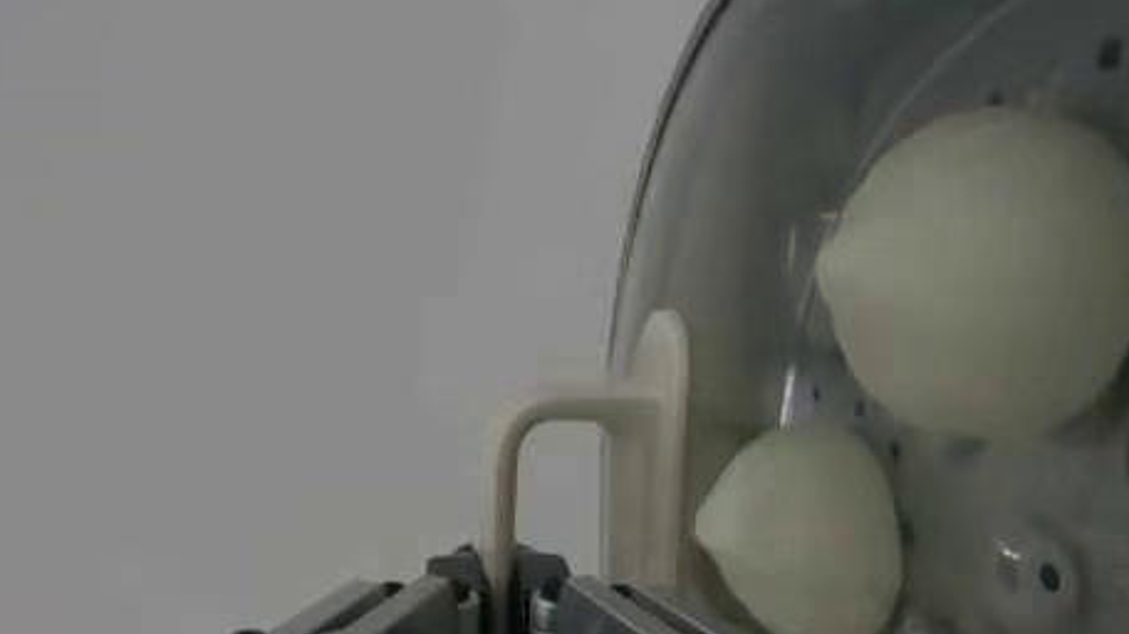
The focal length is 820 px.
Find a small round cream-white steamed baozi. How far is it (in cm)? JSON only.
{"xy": [984, 268], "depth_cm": 17.2}
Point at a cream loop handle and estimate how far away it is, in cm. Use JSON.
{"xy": [538, 476], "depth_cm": 53.7}
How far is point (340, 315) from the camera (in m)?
0.52
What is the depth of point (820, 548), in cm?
25.6
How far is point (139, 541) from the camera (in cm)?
52.8
